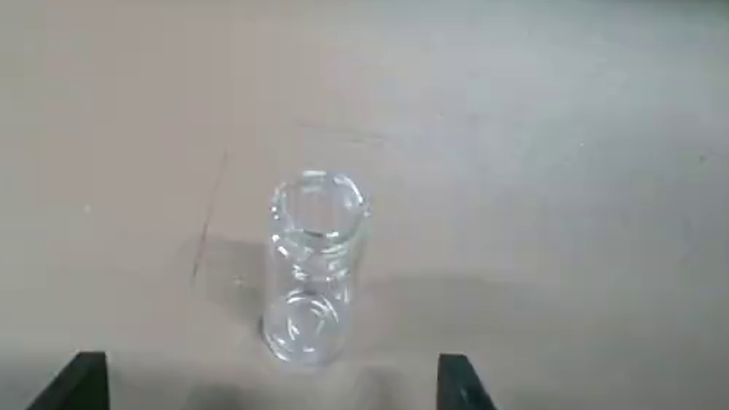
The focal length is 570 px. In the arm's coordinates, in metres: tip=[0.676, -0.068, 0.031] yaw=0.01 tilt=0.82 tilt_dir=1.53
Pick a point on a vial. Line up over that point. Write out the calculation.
Vial: pixel (321, 210)
Spot straight below the gripper: (275, 398)
Error right in the image ≈ 0.011 m
Error up in the image ≈ 0.044 m
Image right, in the arm's axes = (cos(yaw), sin(yaw)) = (cos(0.01), sin(0.01)) = (1.000, 0.010)
Image up, in the arm's axes = (-sin(yaw), cos(yaw)) = (-0.010, 1.000)
Move = error right · image right + error up · image up = 0.011 · (1.000, 0.010) + 0.044 · (-0.010, 1.000) = (0.011, 0.044) m
Goal = tip + move = (0.676, -0.068) + (0.011, 0.044) = (0.687, -0.024) m
Distance to move = √(0.011² + 0.044²) = 0.045 m
Lined up to begin with (within 0.02 m)? 0.045 ≥ 0.02, so no
